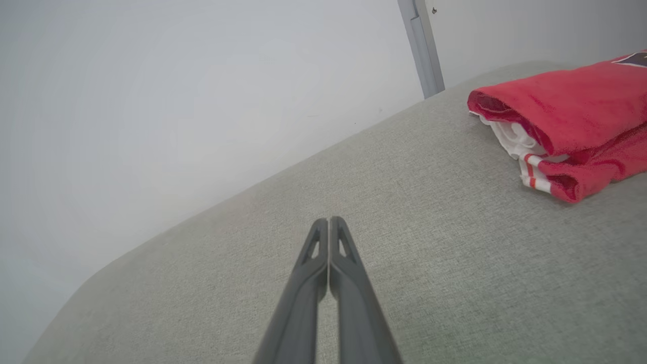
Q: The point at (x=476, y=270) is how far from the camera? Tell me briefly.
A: 167 millimetres or so.
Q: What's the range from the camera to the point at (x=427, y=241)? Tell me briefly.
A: About 198 millimetres.
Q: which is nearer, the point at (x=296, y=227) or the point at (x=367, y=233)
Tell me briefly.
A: The point at (x=367, y=233) is in front.
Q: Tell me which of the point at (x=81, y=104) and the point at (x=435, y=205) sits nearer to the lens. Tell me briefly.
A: The point at (x=435, y=205) is in front.
